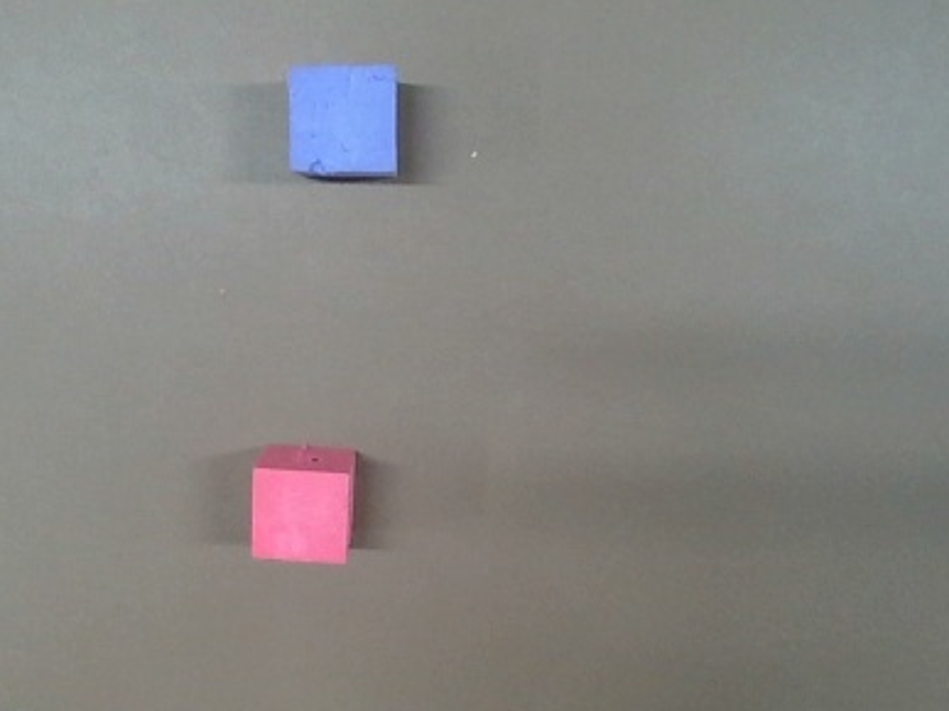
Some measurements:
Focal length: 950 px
### Find the distance between the purple block at pixel x=339, y=101 and the red-pink block at pixel x=302, y=486. I need it in mm.
228

### What distance is the red-pink block at pixel x=302, y=486 from the camera at? I need it in mm.
585

### What's the grasp width for the purple block at pixel x=339, y=101? I need it in mm.
60

